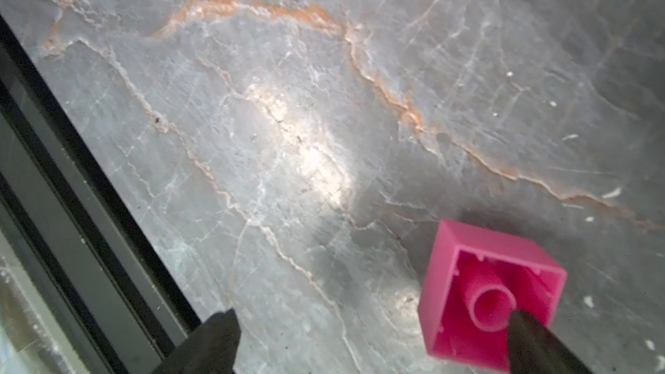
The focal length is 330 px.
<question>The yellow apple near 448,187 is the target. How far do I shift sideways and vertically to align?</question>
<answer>I don't see a yellow apple.</answer>
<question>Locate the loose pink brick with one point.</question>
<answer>488,294</answer>
